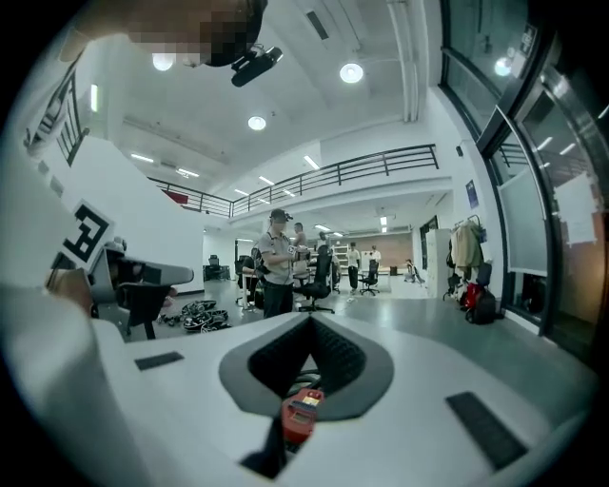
(1) Is it the case that the surface at (196,161) is closer to the camera than the surface at (388,183)?
Solution: nope
(2) What distance separates the surface at (179,292) from the camera (m)? Answer in a sentence.
Solution: The distance from the camera to the surface at (179,292) comes out to 3.00 m.
(3) What depth does the camera see the surface at (365,176) at (m)? Answer in a sentence.
Solution: Relative to the camera, the surface at (365,176) sits at a depth of 3.57 m.
